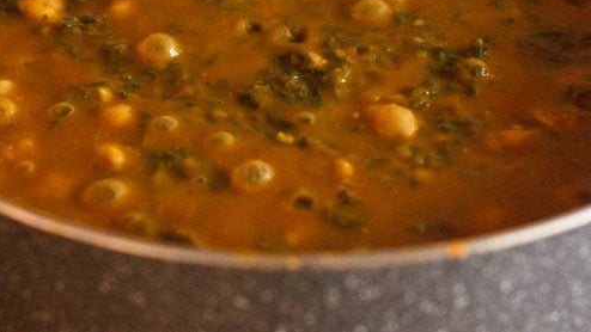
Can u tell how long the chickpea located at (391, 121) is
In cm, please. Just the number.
1.2
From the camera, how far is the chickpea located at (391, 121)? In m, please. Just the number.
0.359
